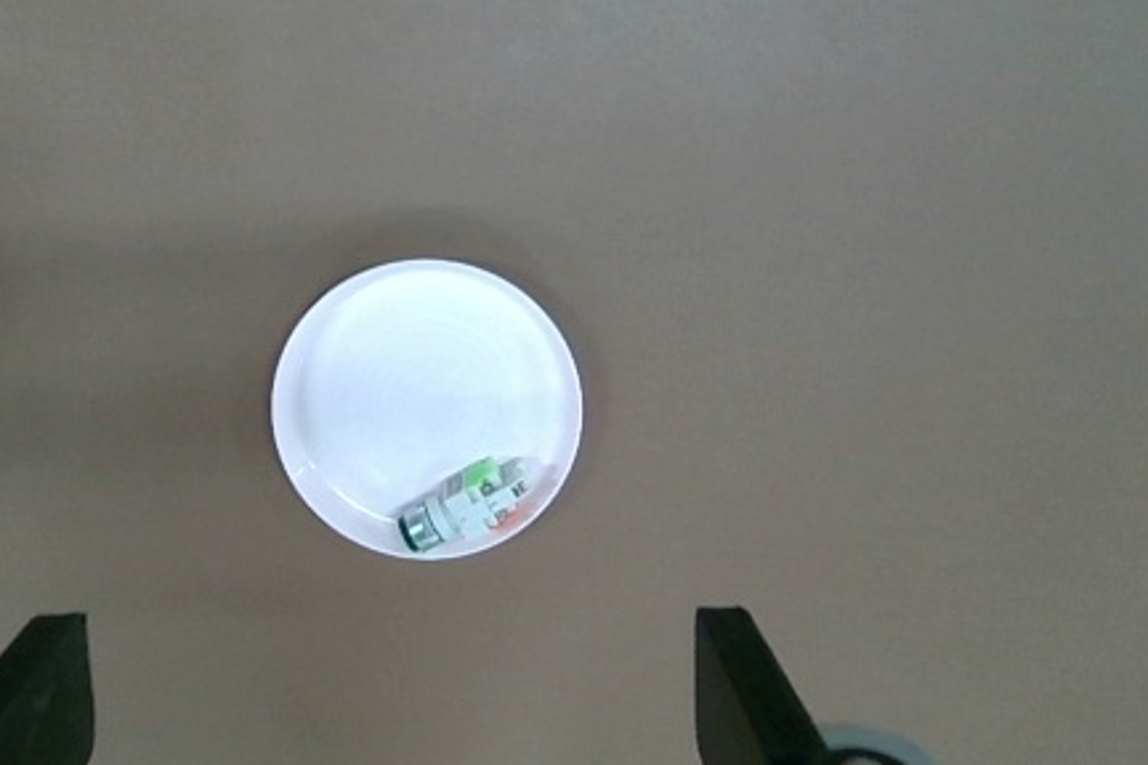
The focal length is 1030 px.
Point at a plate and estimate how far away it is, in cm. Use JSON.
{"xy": [421, 370], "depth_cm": 62.3}
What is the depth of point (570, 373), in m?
0.613
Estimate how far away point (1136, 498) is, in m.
0.632
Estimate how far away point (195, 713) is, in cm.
66.0
